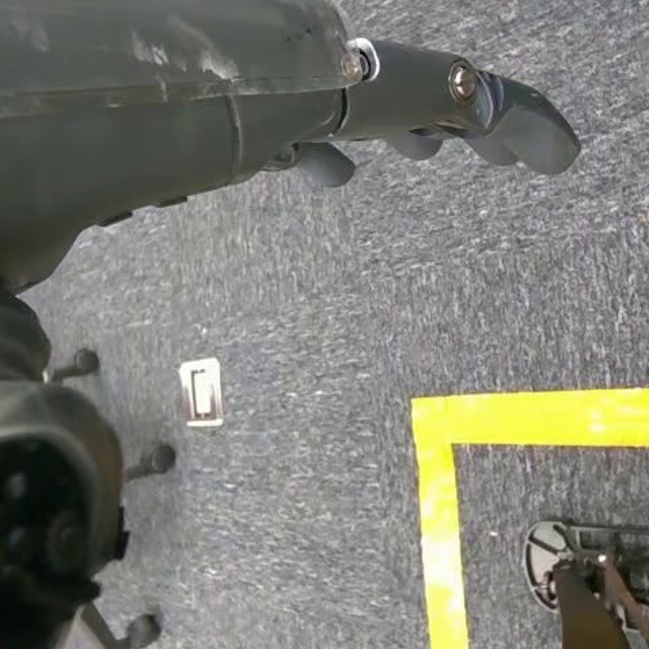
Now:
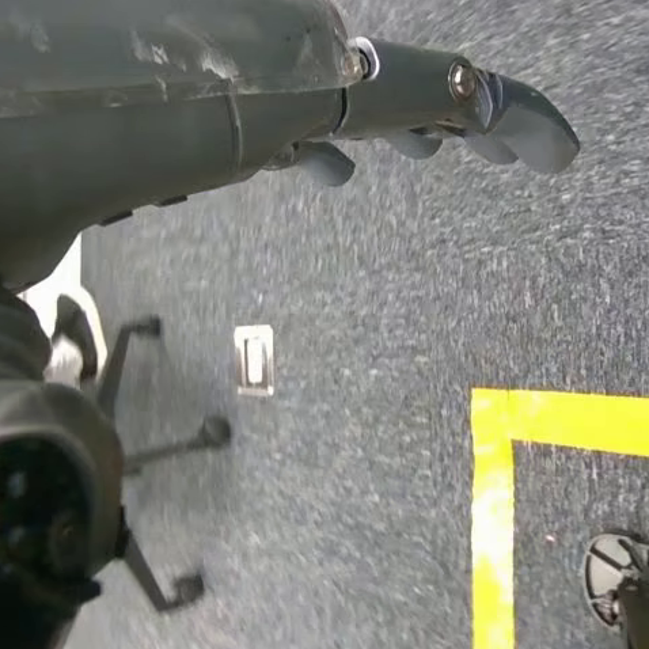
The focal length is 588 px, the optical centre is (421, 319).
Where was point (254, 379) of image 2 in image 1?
[203, 412]
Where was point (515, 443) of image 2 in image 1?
[454, 446]
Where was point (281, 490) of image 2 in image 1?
[236, 520]
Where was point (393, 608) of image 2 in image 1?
[351, 625]
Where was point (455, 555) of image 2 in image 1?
[407, 563]
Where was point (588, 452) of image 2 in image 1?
[521, 447]
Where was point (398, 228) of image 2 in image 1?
[333, 253]
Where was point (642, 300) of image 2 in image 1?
[557, 301]
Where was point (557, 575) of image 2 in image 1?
[502, 568]
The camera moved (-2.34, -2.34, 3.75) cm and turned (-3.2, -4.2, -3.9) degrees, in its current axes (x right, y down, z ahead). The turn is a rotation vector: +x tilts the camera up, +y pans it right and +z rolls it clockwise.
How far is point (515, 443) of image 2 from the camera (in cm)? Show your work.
In image 1: (454, 446)
Lens distortion: small
Corrected for the turn = (454, 446) rotated by (3.2, 4.2, 3.9) degrees = (489, 416)
Shift in y = 416 − 443 = -27 px
Pixels from centre = 416 − 319 = 97 px
Depth = (focal length × move down − pixels from centre × move ahead) / shift = (588 × (-2.34) − 97 × 3.75) / (-27) = (-1375.92 − 363.75) / (-27) = -1739.67 / (-27) = 64.4 cm
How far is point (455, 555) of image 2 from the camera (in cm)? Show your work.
In image 1: (407, 563)
Lens distortion: small
Corrected for the turn = (407, 563) rotated by (3.2, 4.2, 3.9) degrees = (435, 525)
Shift in y = 525 − 555 = -30 px
Pixels from centre = 525 − 319 = 206 px
Depth = (focal length × move down − pixels from centre × move ahead) / shift = (588 × (-2.34) − 206 × 3.75) / (-30) = (-1375.92 − 772.5) / (-30) = -2148.42 / (-30) = 71.6 cm
